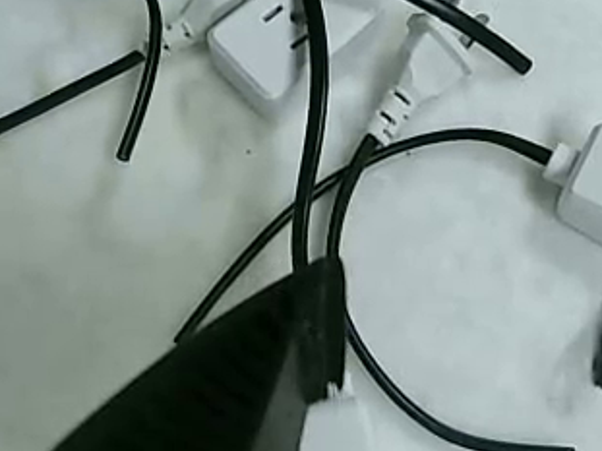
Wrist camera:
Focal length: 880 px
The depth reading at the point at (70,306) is 25 cm.
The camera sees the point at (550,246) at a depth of 24 cm.
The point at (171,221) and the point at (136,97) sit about 4 cm from each other.
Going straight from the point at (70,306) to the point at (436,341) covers 10 cm.
